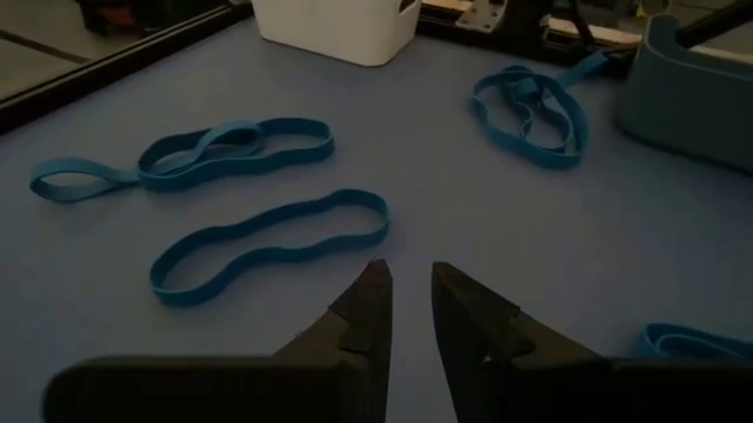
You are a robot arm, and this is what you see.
In the end effector's frame, what is the left/right and up/down move toward the white basket seen at column 357, row 31 in centimetres? Reply in plain English. 3.7 cm to the left and 10.4 cm up in the end effector's frame.
how far ahead along the gripper direction is the white basket seen at column 357, row 31
(Unit: centimetres) Reply in plain English. The white basket seen at column 357, row 31: 36.8 cm.
How far ahead of the fingertips, along the approach axis, is the blue strip seen at column 346, row 197 in centimetres? Reply in plain English. Approximately 17.1 cm.
